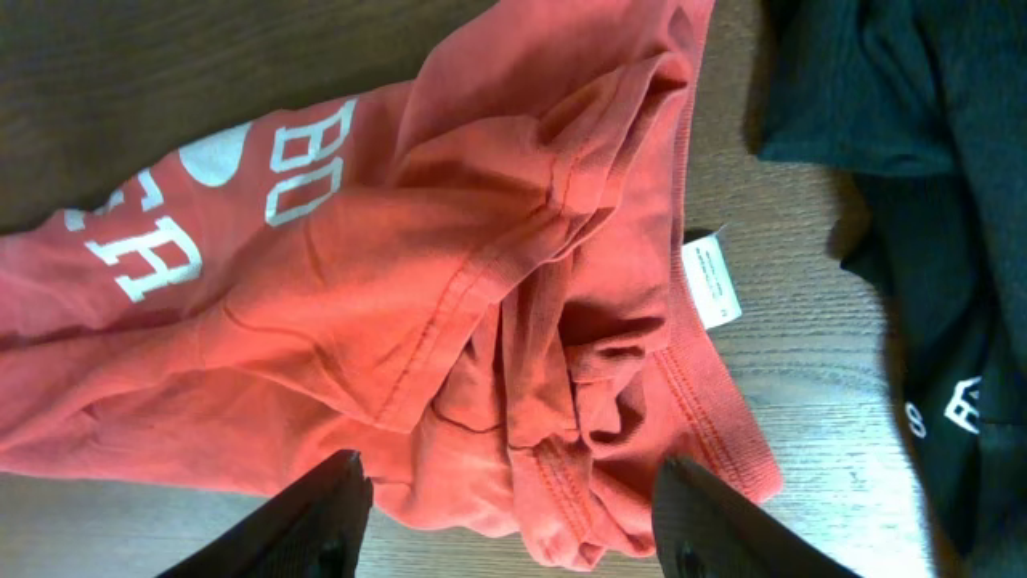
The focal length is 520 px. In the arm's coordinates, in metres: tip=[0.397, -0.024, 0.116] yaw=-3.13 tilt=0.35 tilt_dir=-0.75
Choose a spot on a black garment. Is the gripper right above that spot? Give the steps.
Black garment: at (896, 106)
Spot straight below the gripper: (571, 350)
Offset right in the image ≈ 0.091 m
Offset up in the image ≈ 0.076 m
Image right, in the arm's axes = (cos(yaw), sin(yaw)) = (cos(-3.13), sin(-3.13)) = (-1.000, -0.012)
Image up, in the arm's axes = (-sin(yaw), cos(yaw)) = (0.012, -1.000)
Move = offset right · image right + offset up · image up = 0.091 · (-1.000, -0.012) + 0.076 · (0.012, -1.000) = (-0.090, -0.077) m
New position = tip + move = (0.397, -0.024) + (-0.090, -0.077) = (0.307, -0.101) m
Length of the move = √((-0.090)² + (-0.077)²) = 0.118 m
Lined up (within 0.02 m)? 0.118 ≥ 0.02, so no
